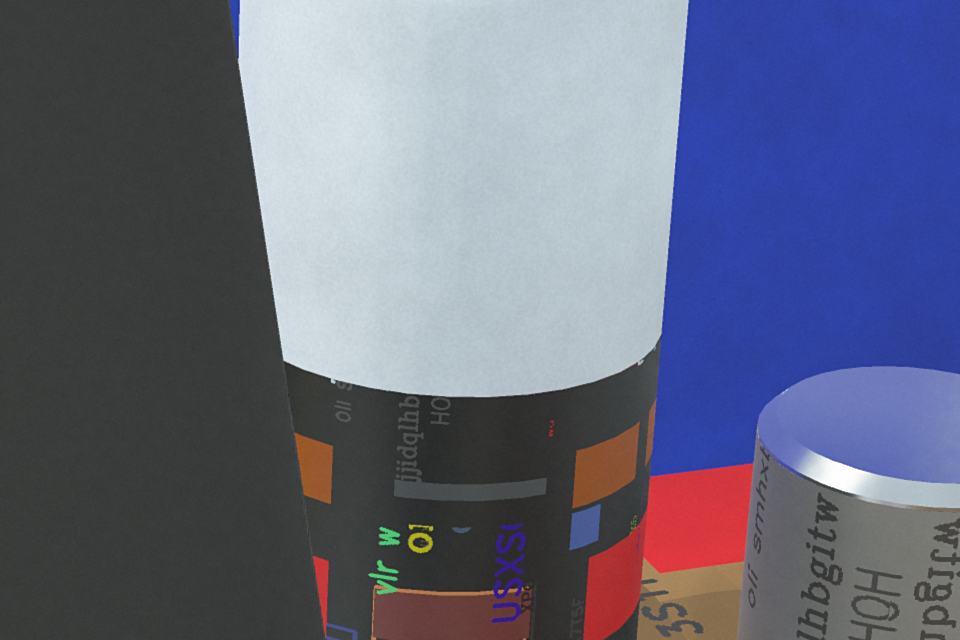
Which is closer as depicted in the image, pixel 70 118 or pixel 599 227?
pixel 70 118

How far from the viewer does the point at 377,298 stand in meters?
0.558

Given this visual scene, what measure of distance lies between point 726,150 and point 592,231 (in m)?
0.563

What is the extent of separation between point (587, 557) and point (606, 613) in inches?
0.67

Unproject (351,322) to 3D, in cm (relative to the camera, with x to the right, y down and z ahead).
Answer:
(-2.5, 0.0, 56.2)

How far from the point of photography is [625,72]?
552 millimetres

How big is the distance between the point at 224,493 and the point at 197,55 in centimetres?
4.6

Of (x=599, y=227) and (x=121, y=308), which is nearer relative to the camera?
(x=121, y=308)

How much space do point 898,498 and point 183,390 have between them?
1.213 feet

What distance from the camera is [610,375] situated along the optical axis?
0.577 metres

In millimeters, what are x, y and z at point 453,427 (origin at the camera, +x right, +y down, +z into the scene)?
(-5, 21, 565)

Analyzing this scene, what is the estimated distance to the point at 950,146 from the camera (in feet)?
3.905

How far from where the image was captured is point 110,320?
0.288 metres

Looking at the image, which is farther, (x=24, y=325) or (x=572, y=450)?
(x=572, y=450)

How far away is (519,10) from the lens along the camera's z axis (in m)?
0.535

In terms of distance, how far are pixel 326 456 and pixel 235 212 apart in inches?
10.80

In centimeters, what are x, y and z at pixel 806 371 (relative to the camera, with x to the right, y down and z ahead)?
(13.1, 2.1, 118.4)

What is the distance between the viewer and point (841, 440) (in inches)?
26.16

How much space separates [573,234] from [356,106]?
0.048 m

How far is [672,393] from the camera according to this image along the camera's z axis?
1.143 m

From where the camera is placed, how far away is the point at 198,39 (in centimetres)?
29.1
